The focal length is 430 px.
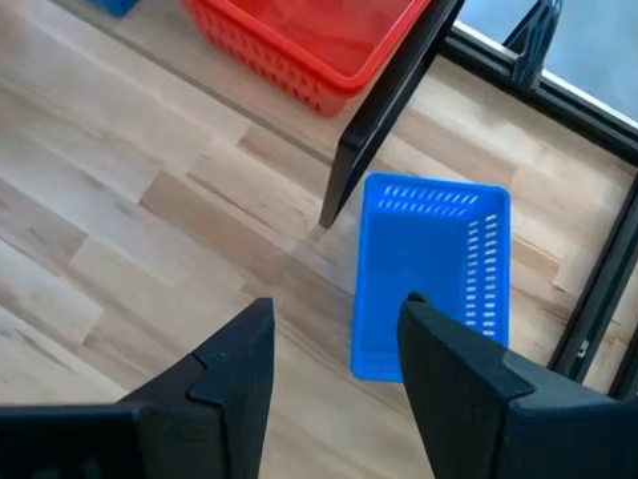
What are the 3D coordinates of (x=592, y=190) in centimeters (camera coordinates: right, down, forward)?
(25.4, -4.5, 41.0)

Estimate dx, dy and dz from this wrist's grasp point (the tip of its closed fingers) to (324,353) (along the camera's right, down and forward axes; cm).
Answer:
(-0.1, 7.6, 25.1)

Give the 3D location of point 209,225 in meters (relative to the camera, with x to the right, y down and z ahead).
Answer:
(-0.097, -0.012, 0.375)

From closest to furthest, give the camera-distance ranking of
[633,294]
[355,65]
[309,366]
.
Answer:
[355,65]
[309,366]
[633,294]

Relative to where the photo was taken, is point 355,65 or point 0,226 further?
point 0,226

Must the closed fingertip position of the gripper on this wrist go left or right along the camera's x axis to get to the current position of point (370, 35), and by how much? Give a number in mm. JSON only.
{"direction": "right", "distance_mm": 22}

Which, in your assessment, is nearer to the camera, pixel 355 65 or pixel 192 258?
pixel 355 65

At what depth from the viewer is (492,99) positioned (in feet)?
1.380

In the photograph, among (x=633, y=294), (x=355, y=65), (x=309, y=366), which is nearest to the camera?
(x=355, y=65)

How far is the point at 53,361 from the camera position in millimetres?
342

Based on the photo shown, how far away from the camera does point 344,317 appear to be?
0.368m

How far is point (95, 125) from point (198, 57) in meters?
0.199

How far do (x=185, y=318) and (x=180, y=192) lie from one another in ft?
0.366

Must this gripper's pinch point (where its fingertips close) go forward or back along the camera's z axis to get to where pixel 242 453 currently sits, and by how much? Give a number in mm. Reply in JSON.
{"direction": "back", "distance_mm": 41}

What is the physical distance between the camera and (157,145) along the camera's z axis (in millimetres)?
386

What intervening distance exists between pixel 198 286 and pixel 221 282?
2.0 cm

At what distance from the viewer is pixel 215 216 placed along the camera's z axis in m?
0.377

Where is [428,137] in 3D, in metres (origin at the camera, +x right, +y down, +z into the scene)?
(0.102, -0.095, 0.408)

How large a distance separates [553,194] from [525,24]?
0.172m

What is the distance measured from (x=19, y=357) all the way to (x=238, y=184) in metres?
0.233

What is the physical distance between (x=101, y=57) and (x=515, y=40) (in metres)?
0.416

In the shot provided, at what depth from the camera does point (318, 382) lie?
1.166 feet

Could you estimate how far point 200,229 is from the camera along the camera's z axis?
374 mm

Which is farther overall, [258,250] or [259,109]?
[258,250]

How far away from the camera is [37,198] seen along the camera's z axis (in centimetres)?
36.8

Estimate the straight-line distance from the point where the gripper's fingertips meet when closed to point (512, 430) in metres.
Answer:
0.054

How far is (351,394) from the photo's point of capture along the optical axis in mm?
356
